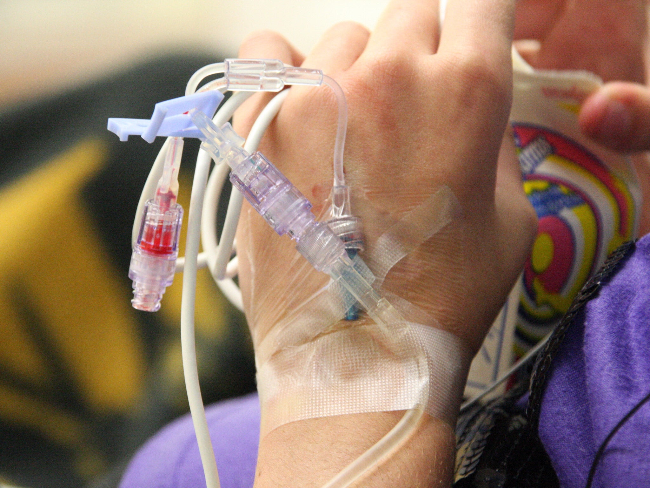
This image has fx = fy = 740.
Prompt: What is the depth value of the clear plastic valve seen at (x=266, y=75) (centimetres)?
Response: about 22.3 cm

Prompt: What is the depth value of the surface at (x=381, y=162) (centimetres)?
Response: about 23.7 cm

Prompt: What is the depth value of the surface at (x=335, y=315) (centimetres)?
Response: about 23.0 cm

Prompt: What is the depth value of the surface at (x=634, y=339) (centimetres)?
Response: about 20.1 cm

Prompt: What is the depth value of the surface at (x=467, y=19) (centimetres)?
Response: about 25.2 cm

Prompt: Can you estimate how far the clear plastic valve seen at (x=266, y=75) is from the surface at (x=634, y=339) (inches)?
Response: about 5.1 in

